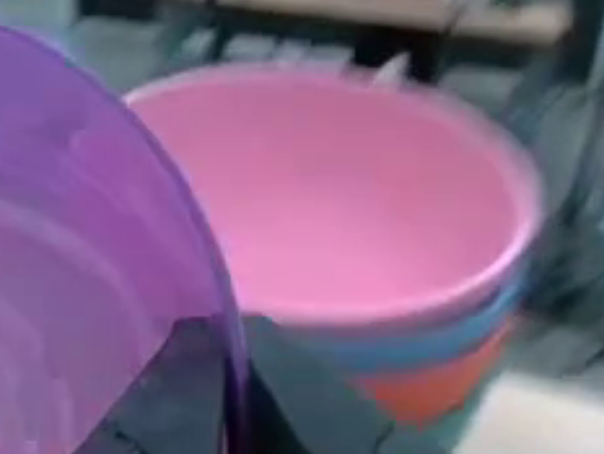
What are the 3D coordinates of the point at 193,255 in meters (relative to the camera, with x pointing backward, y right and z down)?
(-0.109, -0.014, 0.004)

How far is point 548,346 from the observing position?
7.906ft

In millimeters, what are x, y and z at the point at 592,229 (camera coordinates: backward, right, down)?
(-2788, 864, 6)

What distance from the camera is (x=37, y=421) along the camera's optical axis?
0.420 ft

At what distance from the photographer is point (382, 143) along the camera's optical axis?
321mm

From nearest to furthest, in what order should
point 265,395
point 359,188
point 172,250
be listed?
point 265,395, point 172,250, point 359,188

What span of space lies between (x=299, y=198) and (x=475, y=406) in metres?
0.101

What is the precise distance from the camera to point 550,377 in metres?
2.273

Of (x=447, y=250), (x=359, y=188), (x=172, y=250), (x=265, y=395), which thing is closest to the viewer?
(x=265, y=395)

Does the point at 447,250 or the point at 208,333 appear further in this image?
the point at 447,250

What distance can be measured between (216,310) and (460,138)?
21.0 cm

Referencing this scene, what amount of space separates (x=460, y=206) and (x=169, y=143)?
10.8cm

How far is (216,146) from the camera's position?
326mm

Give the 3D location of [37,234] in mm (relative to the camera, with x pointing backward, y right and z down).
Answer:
(-126, -41, 1)

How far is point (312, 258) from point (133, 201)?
19.6 centimetres

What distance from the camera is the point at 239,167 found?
0.328m

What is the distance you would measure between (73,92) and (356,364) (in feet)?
0.427

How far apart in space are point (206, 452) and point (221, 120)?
0.873 feet

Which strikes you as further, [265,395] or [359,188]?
[359,188]

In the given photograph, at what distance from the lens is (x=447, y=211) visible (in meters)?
0.296

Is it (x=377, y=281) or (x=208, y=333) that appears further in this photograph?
(x=377, y=281)

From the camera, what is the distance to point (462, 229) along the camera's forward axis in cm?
28.8

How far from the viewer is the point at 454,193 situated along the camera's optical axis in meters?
0.297
